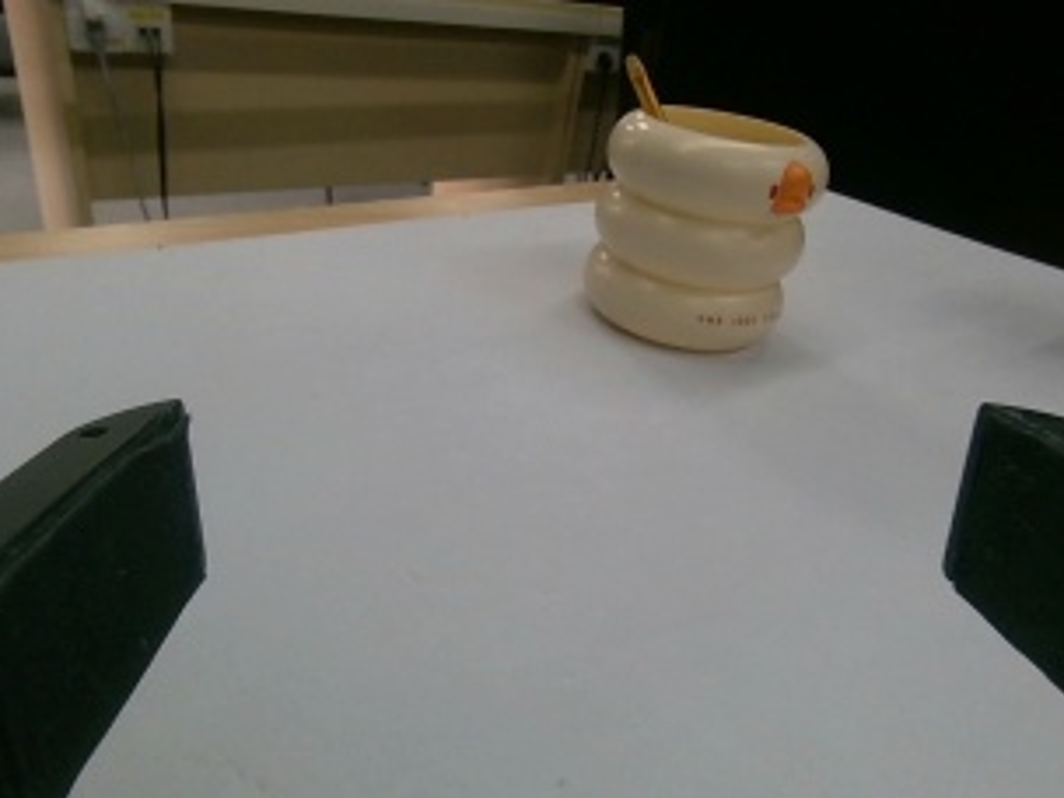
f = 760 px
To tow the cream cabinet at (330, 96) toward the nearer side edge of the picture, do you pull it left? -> yes
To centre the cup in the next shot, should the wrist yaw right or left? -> right
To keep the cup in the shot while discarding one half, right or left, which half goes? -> left
